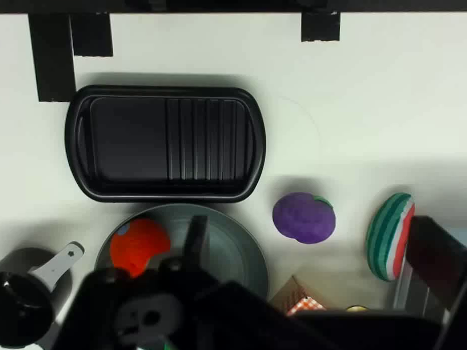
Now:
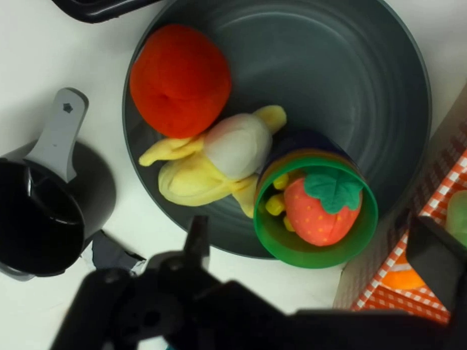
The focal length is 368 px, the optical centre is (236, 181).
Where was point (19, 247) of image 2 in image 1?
out of view
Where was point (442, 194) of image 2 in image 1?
hidden
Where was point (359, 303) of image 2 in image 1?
out of view
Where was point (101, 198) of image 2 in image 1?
[63, 298]
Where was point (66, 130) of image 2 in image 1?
[64, 264]
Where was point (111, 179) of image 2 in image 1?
[70, 283]
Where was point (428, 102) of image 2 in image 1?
[267, 288]
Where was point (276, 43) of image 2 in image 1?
hidden
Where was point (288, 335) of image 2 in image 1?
on the gripper
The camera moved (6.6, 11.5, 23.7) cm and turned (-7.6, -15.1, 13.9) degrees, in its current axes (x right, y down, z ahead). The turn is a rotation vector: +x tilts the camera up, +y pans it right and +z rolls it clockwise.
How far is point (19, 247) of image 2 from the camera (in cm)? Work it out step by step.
Same point in image 1: out of view, so can't triangulate
Depth ≈ 35.8 cm
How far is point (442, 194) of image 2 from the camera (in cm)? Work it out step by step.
Same point in image 1: hidden, so can't triangulate
Depth ≈ 24.0 cm
